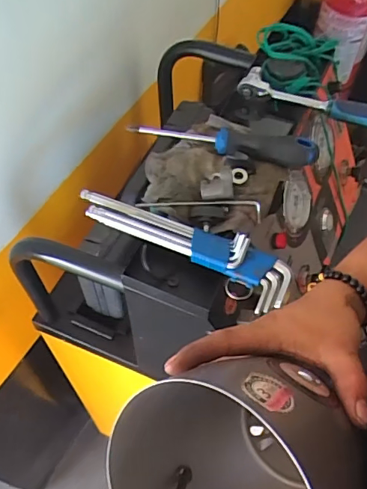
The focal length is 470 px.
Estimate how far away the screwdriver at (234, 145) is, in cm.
51.8
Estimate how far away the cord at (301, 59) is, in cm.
61.0
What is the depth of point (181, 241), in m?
0.445
